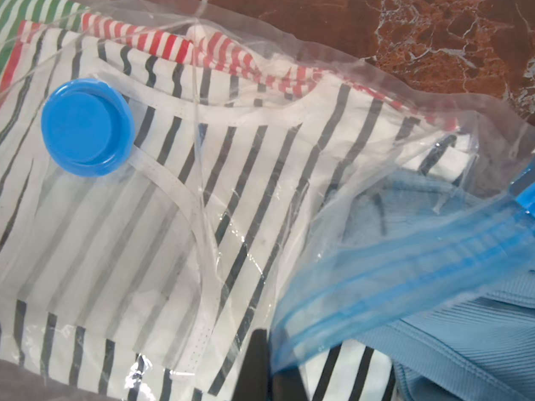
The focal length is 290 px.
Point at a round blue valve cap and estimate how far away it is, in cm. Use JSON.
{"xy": [86, 120], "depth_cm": 18.0}
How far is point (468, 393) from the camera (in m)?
0.171
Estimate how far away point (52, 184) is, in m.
0.194
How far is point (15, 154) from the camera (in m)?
0.197
